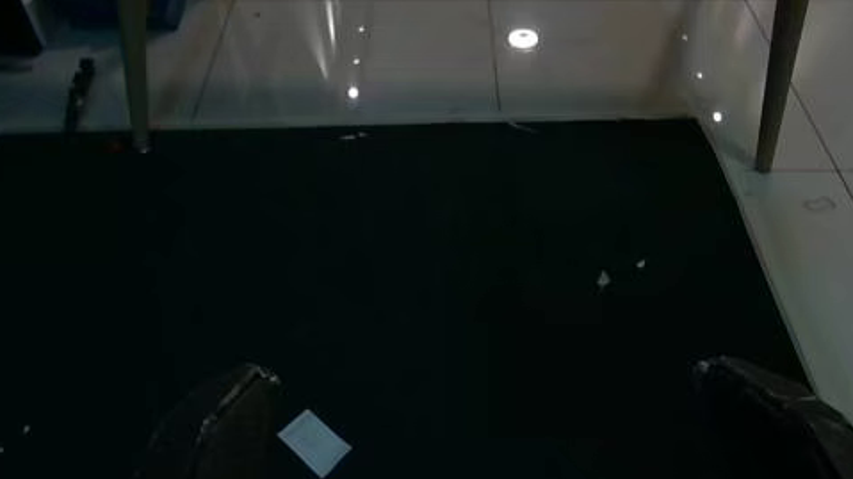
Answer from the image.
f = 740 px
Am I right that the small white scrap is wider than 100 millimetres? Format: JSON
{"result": false}
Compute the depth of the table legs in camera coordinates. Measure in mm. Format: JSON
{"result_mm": 1009}
